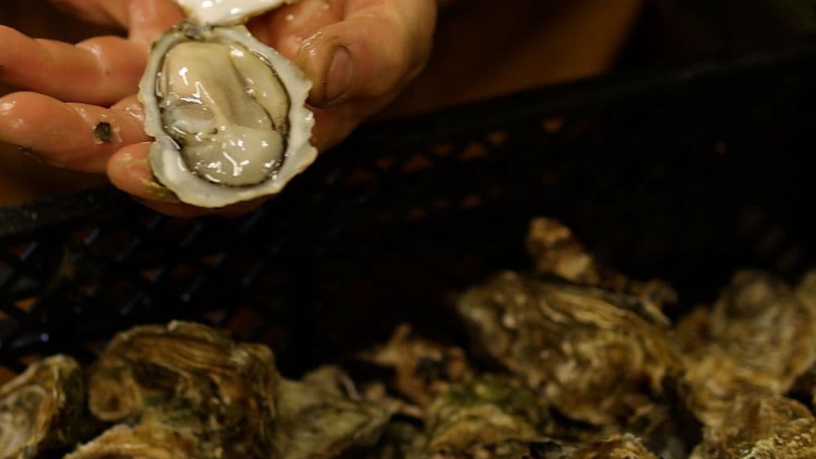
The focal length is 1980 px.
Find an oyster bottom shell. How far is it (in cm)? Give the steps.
Position in the image: (224, 116)
Edges: (173, 26), (271, 193)
Size in the image = √((271 − 173)² + (193 − 26)²) = 194 px
Real size ≈ 7.1 cm
Distance from the camera = focal length × real size ÷ size in the image = 1980 × 7.1 ÷ 194 = 72.5 cm
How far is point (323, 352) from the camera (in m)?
0.82
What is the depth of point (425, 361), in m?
0.82
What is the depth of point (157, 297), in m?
0.77
